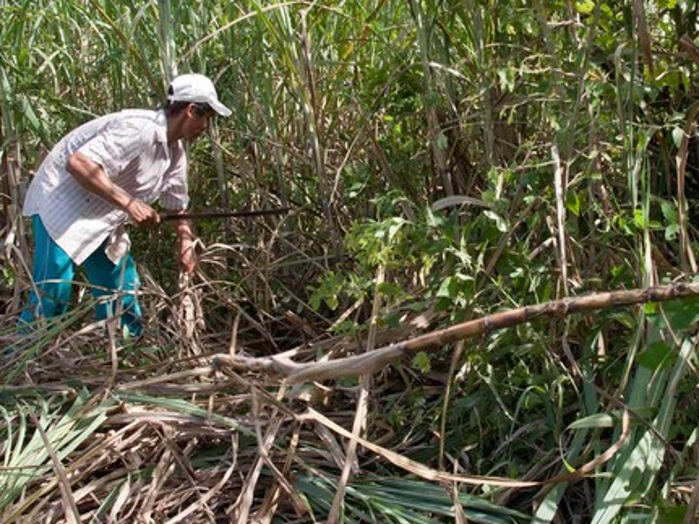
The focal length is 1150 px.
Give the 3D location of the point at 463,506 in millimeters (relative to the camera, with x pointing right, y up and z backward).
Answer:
(234, -503, -2376)

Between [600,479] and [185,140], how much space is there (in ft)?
7.17

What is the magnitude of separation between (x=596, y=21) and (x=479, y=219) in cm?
51

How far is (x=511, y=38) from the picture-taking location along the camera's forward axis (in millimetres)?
2918

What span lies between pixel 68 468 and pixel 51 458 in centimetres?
5

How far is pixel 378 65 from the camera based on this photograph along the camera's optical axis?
3.47 meters

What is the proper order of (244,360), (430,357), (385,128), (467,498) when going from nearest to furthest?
(244,360) → (467,498) → (430,357) → (385,128)

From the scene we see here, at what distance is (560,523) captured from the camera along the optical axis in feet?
7.43

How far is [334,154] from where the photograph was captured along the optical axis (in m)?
3.69

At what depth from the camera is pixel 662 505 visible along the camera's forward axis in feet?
6.34

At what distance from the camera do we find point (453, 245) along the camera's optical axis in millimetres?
2537

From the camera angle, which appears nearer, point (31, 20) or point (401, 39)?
point (401, 39)

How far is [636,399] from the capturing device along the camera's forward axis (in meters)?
2.17

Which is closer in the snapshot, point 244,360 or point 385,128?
point 244,360

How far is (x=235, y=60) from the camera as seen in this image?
3814mm

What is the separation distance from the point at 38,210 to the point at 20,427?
1.37 metres

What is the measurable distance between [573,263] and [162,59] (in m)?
1.95

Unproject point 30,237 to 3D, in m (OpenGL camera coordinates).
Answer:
(-1.19, 0.09, -4.47)

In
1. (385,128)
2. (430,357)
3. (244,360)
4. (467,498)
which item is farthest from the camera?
(385,128)

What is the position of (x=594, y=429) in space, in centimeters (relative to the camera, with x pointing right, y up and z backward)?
(51, -35, -236)

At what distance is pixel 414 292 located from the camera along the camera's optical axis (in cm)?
287

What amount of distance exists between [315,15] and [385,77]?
0.58 meters

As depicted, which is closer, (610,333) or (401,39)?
(610,333)
